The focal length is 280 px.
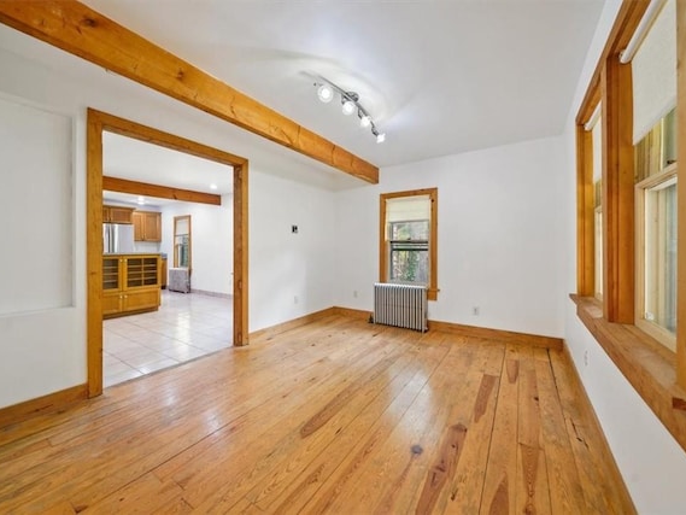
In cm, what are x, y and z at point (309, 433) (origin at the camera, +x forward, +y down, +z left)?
(179, 113, 21)

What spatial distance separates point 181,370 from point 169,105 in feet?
7.89

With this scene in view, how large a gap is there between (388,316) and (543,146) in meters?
2.96

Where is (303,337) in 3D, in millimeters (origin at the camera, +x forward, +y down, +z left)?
(3820, 1083, 531)

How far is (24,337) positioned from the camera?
1.99 meters

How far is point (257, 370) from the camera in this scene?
9.00 feet

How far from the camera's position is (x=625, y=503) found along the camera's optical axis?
1206 mm

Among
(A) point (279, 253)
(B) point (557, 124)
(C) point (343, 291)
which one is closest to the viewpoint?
(B) point (557, 124)

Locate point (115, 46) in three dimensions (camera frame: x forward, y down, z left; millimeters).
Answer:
(1625, -1195, 1285)

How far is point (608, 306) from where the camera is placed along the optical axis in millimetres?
1502

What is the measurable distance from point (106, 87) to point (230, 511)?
286 cm

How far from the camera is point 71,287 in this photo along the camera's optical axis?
220cm

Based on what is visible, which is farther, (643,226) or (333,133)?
(333,133)

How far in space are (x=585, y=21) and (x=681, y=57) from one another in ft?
3.73

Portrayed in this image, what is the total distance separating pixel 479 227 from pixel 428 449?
2866mm

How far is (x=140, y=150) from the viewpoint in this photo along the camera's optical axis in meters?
3.84

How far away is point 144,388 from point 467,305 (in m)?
3.67

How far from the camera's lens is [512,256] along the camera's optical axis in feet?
11.3

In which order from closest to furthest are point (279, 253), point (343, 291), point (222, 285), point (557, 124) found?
1. point (557, 124)
2. point (279, 253)
3. point (343, 291)
4. point (222, 285)

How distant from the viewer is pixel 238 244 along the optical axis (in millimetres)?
3530

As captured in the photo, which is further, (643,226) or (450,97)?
(450,97)

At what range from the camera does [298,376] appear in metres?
2.60

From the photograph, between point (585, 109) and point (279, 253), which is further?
point (279, 253)
